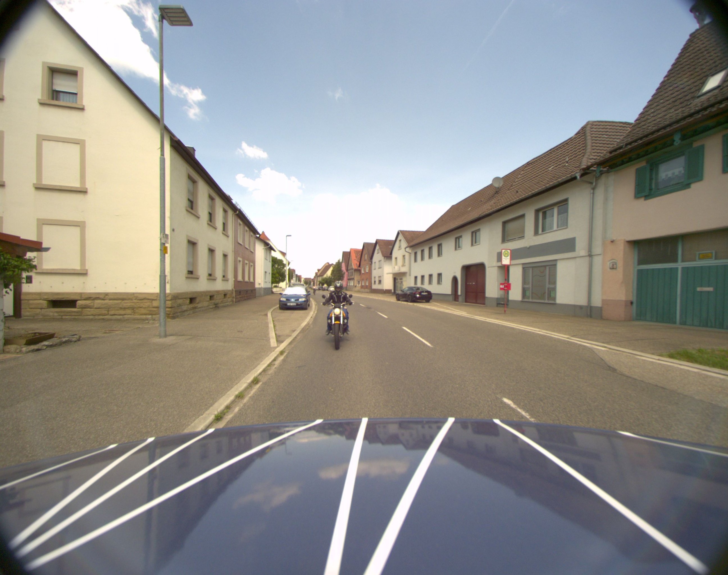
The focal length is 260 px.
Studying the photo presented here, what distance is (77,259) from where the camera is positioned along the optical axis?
9034 mm

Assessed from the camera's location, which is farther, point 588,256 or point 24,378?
point 588,256

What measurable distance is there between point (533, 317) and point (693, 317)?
14.3 ft

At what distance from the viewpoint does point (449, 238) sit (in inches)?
875

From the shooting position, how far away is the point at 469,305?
59.1 feet

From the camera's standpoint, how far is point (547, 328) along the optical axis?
880 cm

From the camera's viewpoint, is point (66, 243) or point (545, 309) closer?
point (66, 243)

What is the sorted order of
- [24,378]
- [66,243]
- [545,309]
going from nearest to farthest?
[24,378] → [66,243] → [545,309]

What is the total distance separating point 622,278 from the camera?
935cm

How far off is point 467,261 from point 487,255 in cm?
248

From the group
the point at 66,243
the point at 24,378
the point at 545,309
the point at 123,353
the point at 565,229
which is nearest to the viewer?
the point at 24,378

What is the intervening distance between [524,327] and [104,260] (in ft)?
49.9

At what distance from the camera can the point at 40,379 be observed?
417 cm

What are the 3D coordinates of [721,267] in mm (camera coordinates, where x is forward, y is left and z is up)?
(7279, -10138, 647)

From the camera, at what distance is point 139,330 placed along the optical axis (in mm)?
8568

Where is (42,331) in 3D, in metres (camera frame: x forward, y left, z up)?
(7.79, 9.83, -1.25)

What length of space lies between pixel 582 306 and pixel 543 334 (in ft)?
16.0

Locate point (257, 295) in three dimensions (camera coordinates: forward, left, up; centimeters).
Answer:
(3185, 1342, -63)

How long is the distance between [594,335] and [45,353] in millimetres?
13401

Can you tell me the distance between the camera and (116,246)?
9.26 metres

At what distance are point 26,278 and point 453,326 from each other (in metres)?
11.3

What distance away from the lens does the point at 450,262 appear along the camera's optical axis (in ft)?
72.5

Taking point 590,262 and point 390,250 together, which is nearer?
point 590,262
